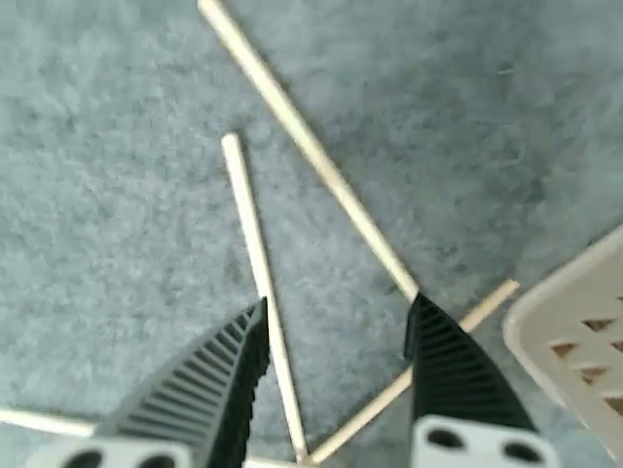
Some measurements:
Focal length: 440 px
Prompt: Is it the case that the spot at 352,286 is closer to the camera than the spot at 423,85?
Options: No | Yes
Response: No

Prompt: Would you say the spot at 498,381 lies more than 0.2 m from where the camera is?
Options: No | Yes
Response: No

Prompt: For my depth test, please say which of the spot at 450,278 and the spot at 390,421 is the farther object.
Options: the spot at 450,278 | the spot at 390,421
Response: the spot at 390,421

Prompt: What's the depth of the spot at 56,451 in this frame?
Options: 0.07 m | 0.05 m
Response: 0.07 m

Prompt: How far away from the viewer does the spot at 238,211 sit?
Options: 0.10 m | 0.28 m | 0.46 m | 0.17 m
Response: 0.17 m

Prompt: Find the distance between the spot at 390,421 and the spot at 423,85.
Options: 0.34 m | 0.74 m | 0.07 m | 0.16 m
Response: 0.16 m

